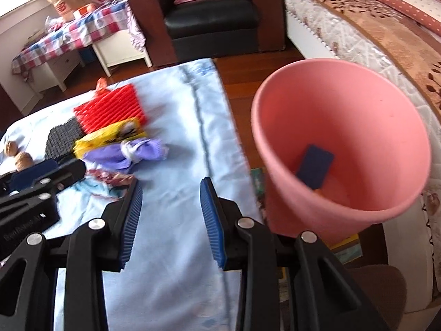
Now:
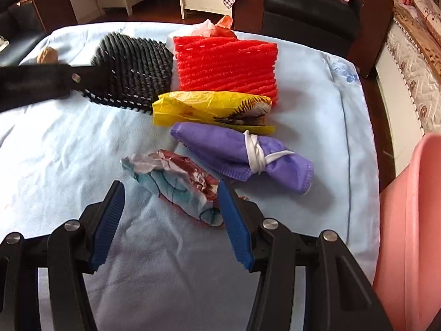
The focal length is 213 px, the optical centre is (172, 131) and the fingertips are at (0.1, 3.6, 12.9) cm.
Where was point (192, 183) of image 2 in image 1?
[98, 179]
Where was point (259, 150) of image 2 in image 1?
[129, 147]
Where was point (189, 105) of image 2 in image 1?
[90, 141]
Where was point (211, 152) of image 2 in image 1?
[105, 159]
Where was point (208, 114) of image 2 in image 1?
[101, 141]
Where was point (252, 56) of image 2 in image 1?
[119, 98]
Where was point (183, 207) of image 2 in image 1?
[102, 194]
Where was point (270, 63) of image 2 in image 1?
[132, 96]
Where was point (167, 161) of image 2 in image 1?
[87, 173]
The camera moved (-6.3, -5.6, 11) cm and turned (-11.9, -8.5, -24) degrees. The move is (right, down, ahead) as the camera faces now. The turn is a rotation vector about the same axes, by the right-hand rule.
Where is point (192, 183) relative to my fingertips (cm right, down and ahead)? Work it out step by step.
In image 1: (98, 179)
Lens distortion: small
Without the rotation = (98, 179) rotated by (11.9, 8.5, 24) degrees = (128, 108)
Parallax in y = 108 - 183 = -75 px
Pixels from centre = 108 - 131 = -23 px
Depth = (focal length * move down - pixels from centre * move ahead) / parallax = (213 * (-5.6) - (-23) * 11) / (-75) = (-1192.8 - (-253)) / (-75) = -939.8 / (-75) = 12.5 cm
Right of the camera ~ 1.2 cm
Down from the camera ~ 3.2 cm
Offset = (right, down, depth) - fingertips = (1.2, 3.2, 12.5) - (0.1, 3.6, 12.9) = (1.1, -0.4, -0.4) cm
Between the fingers? yes
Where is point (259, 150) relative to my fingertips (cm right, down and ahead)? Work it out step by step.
In image 1: (129, 147)
Lens distortion: too large to triangulate
Estimated depth ~ 12.6 cm
Right of the camera ~ 5.5 cm
Down from the camera ~ 1.2 cm
Offset = (right, down, depth) - fingertips = (5.5, 1.2, 12.6) - (0.1, 3.6, 12.9) = (5.4, -2.4, -0.3) cm
Between the fingers? no
